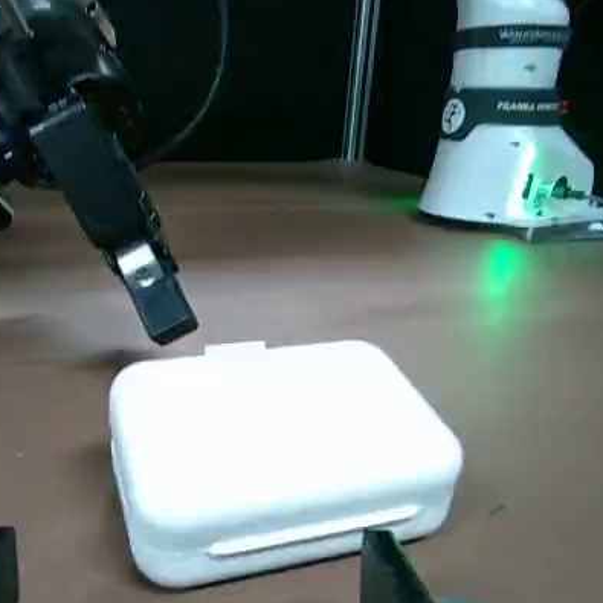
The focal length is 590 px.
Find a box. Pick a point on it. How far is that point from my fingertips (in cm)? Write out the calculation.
Where the fingertips would meet: at (192, 538), depth ~ 15.6 cm
Box: at (260, 455), depth ~ 17.7 cm
Forward = object depth - fingertip depth = 17.7 - 15.6 = 2.1 cm
Right of the fingertips ~ 1.9 cm
Down from the fingertips ~ -1.8 cm
Distance = sqrt(forward**2 + right**2 + down**2) = sqrt(2.1**2 + 1.9**2 + (-1.8)**2) = 3.4 cm
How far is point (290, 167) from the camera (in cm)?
120.4
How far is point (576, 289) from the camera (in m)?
0.476
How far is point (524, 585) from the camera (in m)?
0.184
